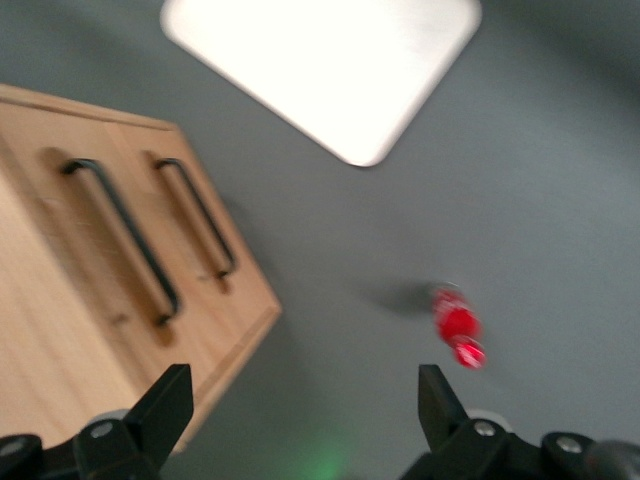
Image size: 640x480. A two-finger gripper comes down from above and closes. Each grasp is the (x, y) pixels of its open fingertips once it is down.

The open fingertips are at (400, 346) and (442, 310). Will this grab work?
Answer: No

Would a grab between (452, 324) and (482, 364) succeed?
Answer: Yes

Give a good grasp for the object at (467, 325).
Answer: [[443, 350], [483, 336]]

